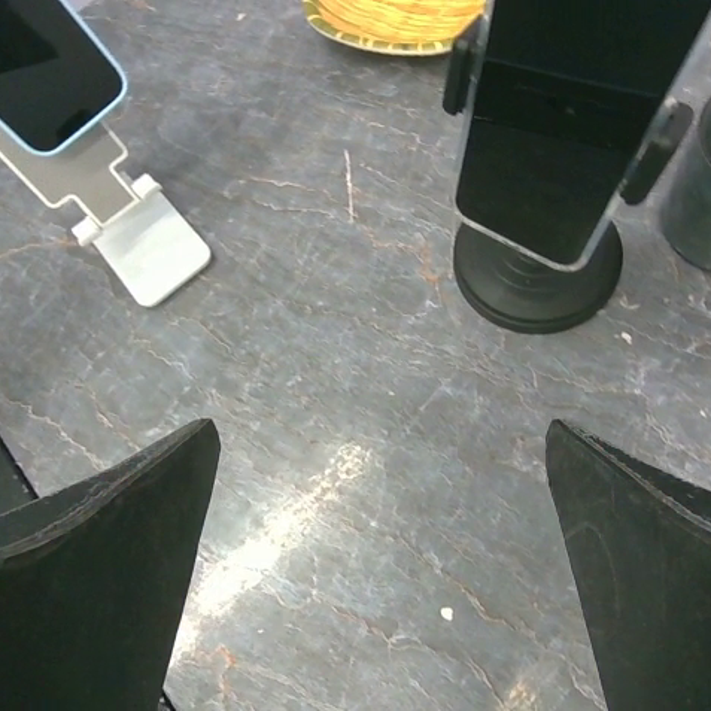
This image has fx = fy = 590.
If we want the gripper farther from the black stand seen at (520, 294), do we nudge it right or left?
Left.
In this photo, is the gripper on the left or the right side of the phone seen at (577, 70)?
Left.
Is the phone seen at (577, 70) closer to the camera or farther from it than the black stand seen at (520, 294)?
Closer.
